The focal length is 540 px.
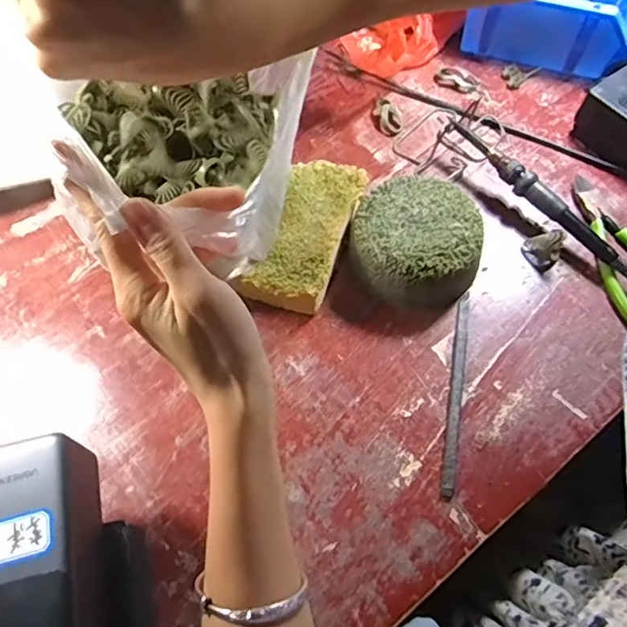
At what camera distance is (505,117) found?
547mm

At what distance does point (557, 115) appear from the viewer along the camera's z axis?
545mm

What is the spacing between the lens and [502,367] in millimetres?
423

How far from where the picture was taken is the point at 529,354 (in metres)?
0.426

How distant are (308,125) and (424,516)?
37.8 cm

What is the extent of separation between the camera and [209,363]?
0.257 m

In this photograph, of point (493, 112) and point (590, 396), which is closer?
point (590, 396)

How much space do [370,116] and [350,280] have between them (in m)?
0.193

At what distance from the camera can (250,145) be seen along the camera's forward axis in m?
0.405

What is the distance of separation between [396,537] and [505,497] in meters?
0.081

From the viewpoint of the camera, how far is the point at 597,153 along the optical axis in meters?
0.519

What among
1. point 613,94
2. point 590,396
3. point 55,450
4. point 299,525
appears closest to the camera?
point 55,450

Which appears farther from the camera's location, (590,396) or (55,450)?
(590,396)

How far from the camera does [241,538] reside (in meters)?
0.261

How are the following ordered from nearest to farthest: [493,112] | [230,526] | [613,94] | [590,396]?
[230,526] < [590,396] < [613,94] < [493,112]

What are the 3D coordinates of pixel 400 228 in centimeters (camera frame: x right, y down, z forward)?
(6.9, -6.8, 43.2)

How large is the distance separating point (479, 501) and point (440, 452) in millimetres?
41

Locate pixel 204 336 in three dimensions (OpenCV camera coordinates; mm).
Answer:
(-51, 11, 253)

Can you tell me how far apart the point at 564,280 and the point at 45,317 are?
1.428 ft

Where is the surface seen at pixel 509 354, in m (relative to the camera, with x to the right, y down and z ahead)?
(0.154, 0.032, 0.428)

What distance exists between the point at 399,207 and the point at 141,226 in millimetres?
248

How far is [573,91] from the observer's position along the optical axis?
0.554 metres

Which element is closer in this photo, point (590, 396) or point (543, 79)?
point (590, 396)
